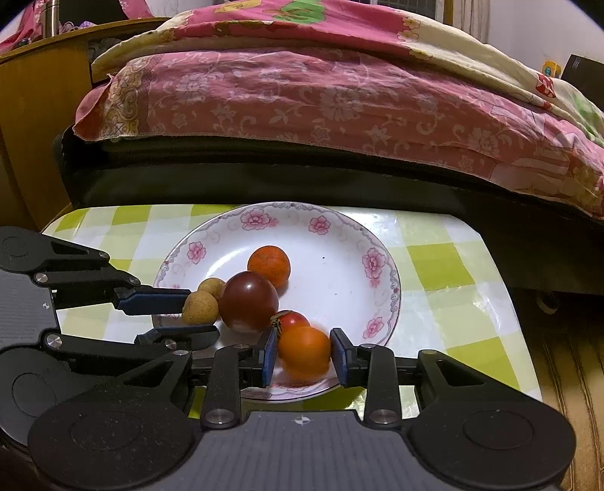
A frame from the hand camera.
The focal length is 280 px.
Q: Locate a longan with one point.
A: (x=212, y=286)
Q: Taking depth into account, what's the distance between the dark red tomato seen at (x=248, y=300) and the spot at pixel (x=93, y=135)? A rough figure will do.
A: The distance of the dark red tomato seen at (x=248, y=300) from the spot at pixel (x=93, y=135) is about 32 centimeters.
Q: Where in the image do you see a cherry tomato, and how far from the camera (in centimetres)?
A: (x=295, y=321), 16 centimeters
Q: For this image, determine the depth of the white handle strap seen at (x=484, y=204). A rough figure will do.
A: I can't answer that: there isn't a white handle strap in the photo.
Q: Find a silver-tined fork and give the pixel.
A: I can't see the silver-tined fork here.
Q: Give a pixel on a pink floral quilt, and its distance along the optical axis in centimetres.
A: (x=340, y=98), 23 centimeters
